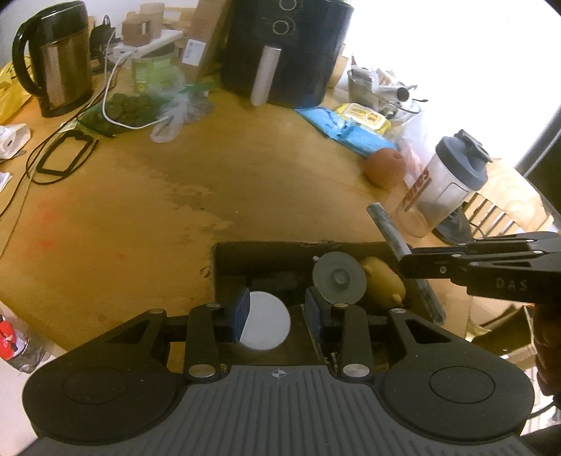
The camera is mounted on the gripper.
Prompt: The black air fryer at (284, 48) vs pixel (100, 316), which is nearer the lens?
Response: pixel (100, 316)

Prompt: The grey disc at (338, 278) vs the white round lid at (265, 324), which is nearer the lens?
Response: white round lid

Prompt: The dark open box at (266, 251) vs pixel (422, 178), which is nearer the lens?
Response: dark open box at (266, 251)

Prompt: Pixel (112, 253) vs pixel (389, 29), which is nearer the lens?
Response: pixel (112, 253)

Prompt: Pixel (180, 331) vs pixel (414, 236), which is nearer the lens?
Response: pixel (180, 331)

